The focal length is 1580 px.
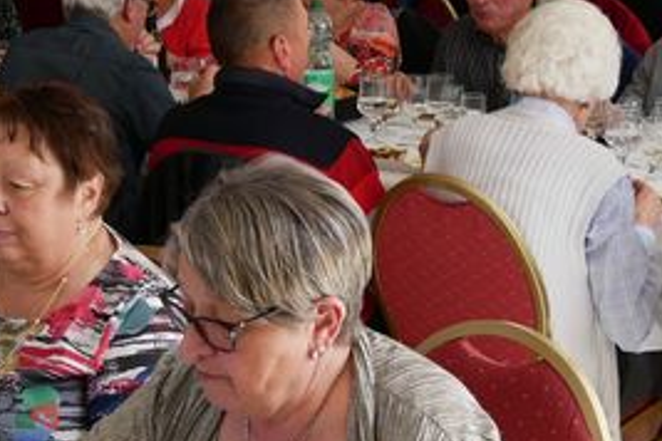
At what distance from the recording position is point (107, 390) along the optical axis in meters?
2.50

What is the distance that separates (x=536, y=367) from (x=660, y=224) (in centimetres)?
155

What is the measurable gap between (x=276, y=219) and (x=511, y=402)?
0.53m

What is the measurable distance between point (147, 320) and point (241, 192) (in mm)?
718

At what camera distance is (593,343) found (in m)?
3.38

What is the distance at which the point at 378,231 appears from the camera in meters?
3.38

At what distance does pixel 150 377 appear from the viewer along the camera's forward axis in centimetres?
234

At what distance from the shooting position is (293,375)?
189 cm

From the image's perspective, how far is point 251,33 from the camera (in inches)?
151

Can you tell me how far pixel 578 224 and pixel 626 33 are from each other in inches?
104

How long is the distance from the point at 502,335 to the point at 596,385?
1.17 meters

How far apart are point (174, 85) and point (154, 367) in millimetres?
2955

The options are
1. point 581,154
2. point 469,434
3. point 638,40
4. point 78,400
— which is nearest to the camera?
point 469,434

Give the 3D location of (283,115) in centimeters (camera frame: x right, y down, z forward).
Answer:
(-11, -24, 358)

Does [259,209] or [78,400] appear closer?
[259,209]

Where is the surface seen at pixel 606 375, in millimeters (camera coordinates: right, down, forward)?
(590, 332, 3417)

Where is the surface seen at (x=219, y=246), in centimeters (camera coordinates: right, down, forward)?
(-13, 3, 185)

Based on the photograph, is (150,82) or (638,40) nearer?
(150,82)

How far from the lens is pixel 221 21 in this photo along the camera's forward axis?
389 cm

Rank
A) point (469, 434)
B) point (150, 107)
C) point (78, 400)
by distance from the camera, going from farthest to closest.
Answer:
1. point (150, 107)
2. point (78, 400)
3. point (469, 434)

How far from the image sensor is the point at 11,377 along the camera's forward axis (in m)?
2.56

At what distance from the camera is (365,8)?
5.68 meters

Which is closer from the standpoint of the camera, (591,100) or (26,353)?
(26,353)
